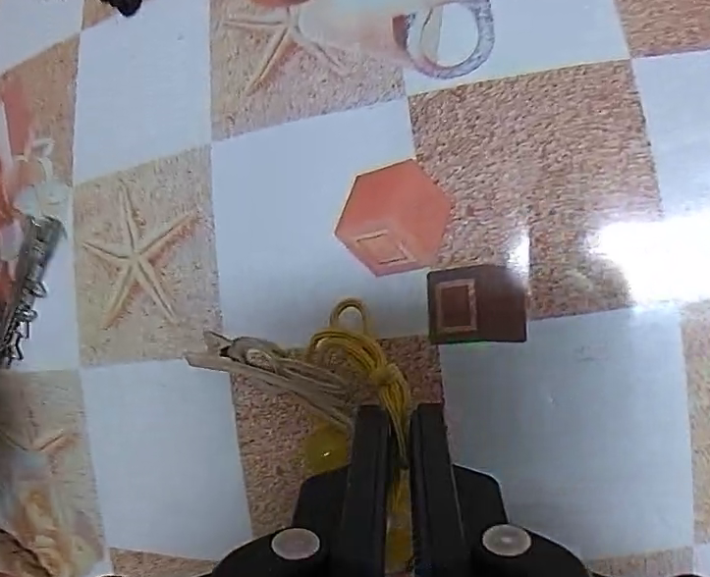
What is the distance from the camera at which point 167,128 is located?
195mm

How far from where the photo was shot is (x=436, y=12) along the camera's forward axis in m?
0.165

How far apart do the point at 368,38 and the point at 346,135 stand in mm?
32

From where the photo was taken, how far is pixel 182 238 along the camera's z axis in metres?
0.190

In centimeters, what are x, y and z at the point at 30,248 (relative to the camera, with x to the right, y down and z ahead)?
(-12.9, -1.5, 21.5)

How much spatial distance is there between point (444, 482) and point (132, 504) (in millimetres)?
144

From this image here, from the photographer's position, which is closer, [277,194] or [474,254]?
[474,254]

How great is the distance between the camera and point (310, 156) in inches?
6.93

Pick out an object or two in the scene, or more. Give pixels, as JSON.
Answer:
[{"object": "yellow cord bracelet", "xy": [362, 365]}]

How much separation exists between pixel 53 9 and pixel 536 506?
268 mm

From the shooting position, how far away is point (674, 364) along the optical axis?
0.458 feet

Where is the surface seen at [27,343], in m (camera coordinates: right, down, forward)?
(-0.130, 0.022, 0.213)

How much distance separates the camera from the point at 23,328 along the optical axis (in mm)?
214

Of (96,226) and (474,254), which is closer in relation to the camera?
(474,254)

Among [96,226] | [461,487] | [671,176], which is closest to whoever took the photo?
[461,487]

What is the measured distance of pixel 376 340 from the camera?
0.166m

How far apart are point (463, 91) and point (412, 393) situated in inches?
3.35

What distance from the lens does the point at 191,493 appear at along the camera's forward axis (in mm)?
184
